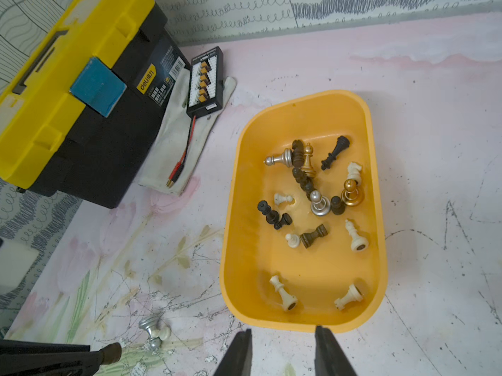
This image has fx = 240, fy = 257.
Check whether the gold pawn at (x=307, y=168) lies right of the TCP. Write 1 for yes and 0 for no.
1

How far must you still advance to be level with the small white pawn at (x=288, y=299)?
around 13.0cm

How far forward is the toppled silver pawn at (x=284, y=157), measured from the fingertips along where the gripper points?
around 25.7cm

How far should the hand move laterally to line up with the toppled silver pawn at (x=284, y=157)?
0.4cm right

How far do the fingertips need to slide left or right to match up with the small white pawn at (x=288, y=299)?
0.9cm right

